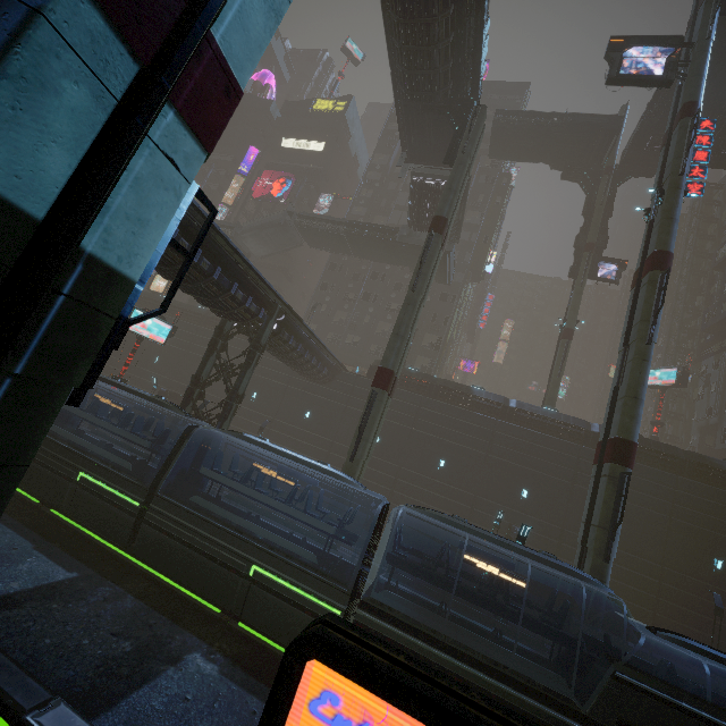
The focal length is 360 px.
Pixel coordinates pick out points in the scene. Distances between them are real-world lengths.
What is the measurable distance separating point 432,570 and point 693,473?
81.3ft

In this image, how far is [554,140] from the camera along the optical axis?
36.5 meters

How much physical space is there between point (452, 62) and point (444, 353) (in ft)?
95.2

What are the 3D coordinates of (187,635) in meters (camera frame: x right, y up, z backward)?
(-5.53, -8.60, -11.45)

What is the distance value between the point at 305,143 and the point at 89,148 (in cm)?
6191

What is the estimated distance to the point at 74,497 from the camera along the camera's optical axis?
46.5 feet

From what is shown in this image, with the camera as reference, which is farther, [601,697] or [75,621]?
[75,621]

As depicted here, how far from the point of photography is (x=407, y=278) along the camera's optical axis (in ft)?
153

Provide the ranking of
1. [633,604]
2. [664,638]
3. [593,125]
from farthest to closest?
[593,125], [633,604], [664,638]

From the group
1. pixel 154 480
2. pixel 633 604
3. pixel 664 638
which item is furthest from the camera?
pixel 633 604

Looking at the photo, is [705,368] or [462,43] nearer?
[462,43]

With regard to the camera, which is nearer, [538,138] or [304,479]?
[304,479]

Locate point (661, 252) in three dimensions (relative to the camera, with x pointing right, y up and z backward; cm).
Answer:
(1365, 505, -1658)

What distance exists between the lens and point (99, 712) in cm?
797

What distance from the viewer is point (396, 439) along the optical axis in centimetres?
2977

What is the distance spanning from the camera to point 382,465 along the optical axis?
29.2 m

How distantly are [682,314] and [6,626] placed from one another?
6734 cm

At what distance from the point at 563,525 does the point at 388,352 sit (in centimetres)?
1913

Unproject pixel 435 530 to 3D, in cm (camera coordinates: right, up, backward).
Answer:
(535, -1242, -2695)

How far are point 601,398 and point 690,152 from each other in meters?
62.8

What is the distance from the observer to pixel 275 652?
11.9m

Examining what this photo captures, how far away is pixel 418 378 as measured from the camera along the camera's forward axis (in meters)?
31.2

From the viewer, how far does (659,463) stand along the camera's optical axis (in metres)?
25.7
